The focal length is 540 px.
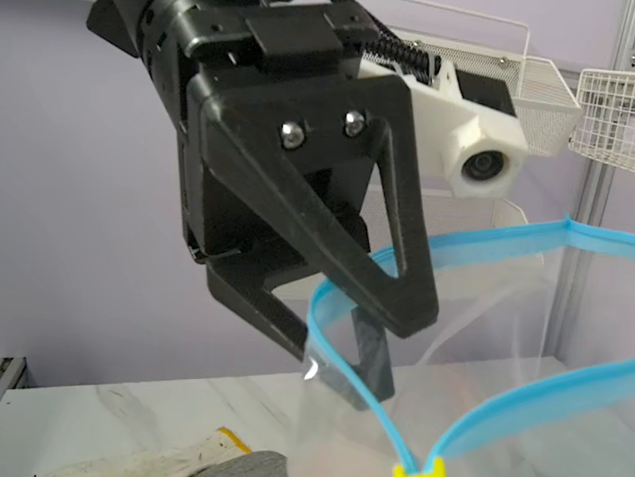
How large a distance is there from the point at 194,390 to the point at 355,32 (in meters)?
0.552

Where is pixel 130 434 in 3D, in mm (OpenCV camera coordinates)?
(-182, 187, 587)

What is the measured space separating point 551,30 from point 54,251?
2.129 feet

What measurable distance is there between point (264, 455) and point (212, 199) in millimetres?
378

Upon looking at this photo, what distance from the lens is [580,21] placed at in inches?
26.30

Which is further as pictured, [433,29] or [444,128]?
[433,29]

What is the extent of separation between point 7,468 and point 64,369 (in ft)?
0.601

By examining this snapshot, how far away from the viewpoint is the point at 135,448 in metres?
0.566

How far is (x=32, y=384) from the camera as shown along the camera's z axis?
71.8 centimetres

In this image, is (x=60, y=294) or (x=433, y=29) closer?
(x=433, y=29)

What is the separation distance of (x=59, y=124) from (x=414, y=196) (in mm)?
563

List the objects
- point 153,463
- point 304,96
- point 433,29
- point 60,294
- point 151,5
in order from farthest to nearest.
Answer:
1. point 60,294
2. point 433,29
3. point 153,463
4. point 151,5
5. point 304,96

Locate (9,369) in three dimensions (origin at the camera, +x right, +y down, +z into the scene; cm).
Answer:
(-33.5, 14.1, 68.5)

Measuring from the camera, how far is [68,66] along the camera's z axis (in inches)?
24.60

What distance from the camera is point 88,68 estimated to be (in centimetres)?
62.8

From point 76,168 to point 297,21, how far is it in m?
0.534

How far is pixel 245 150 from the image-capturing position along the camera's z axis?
15.6 cm

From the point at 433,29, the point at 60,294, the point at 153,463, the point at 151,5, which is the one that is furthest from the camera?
the point at 60,294

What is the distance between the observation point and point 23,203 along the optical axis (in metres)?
0.659

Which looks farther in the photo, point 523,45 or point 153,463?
point 523,45

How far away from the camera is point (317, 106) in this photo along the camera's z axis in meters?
0.168

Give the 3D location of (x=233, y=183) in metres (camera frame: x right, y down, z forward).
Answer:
(-0.022, -0.015, 0.164)

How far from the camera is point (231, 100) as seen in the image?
158 mm
